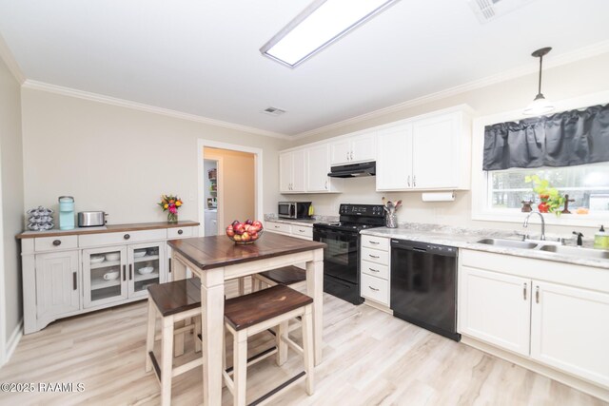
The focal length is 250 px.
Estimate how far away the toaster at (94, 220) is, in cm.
278.9
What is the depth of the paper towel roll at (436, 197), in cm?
271.7
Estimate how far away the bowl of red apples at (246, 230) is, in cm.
183.9
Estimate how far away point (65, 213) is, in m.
2.64
